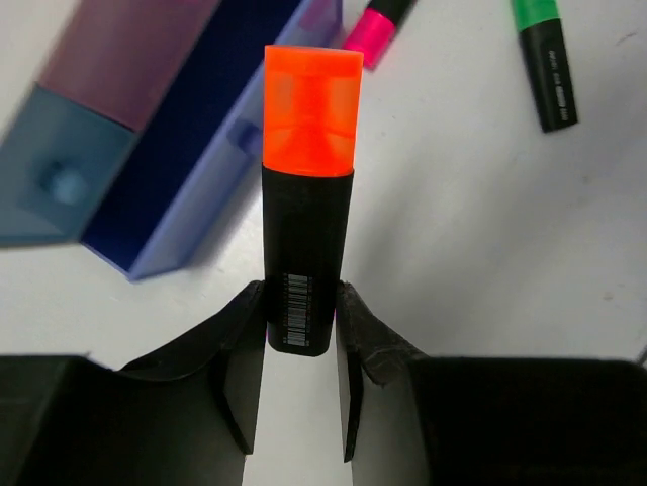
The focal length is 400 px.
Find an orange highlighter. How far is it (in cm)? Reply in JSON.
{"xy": [310, 83], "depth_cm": 10.3}
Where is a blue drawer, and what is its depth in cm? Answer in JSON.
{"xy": [133, 225], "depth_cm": 31.1}
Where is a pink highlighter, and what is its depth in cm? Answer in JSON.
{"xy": [371, 35], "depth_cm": 27.8}
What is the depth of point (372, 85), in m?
0.29
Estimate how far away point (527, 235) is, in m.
0.29
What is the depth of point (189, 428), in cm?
6.1
